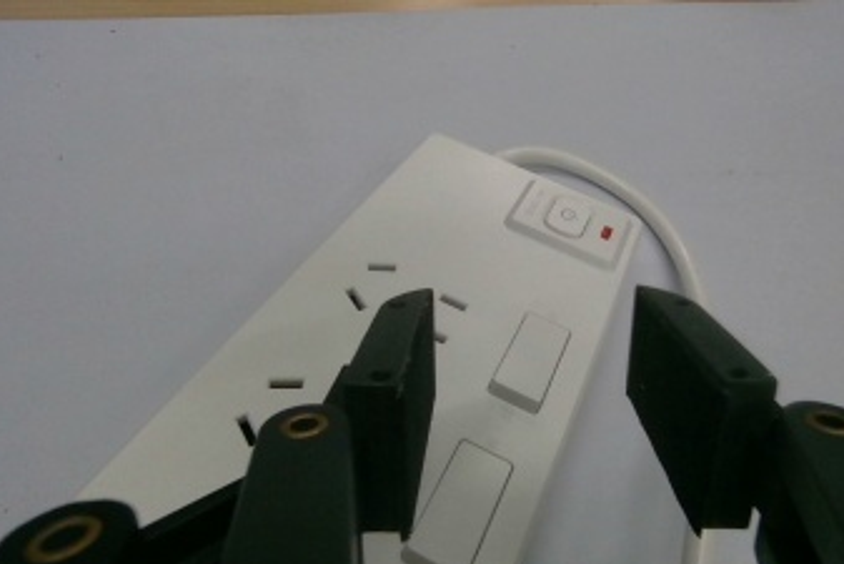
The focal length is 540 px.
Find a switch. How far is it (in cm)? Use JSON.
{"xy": [444, 545], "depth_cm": 11.1}
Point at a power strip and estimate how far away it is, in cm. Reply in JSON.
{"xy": [472, 231], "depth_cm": 17.2}
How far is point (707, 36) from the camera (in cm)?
36.7
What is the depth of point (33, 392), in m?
0.141
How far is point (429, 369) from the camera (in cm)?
9.5
